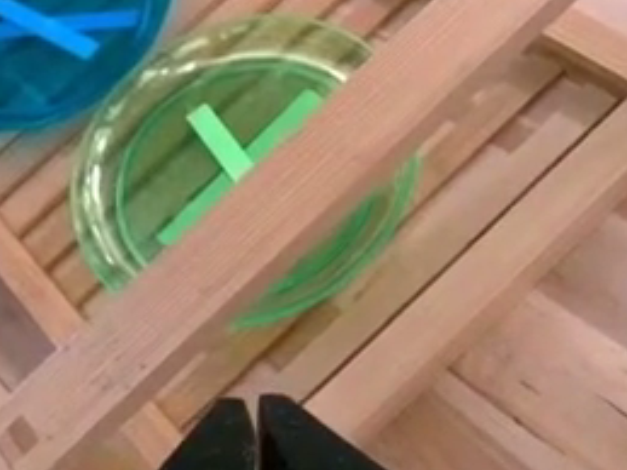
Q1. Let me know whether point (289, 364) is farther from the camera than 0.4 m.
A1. No

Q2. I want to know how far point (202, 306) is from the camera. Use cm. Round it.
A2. 17 cm

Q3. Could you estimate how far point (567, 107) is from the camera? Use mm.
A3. 351 mm

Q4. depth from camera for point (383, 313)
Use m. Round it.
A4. 0.32 m

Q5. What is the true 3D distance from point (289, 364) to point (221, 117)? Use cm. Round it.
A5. 13 cm

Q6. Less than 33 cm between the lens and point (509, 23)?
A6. Yes

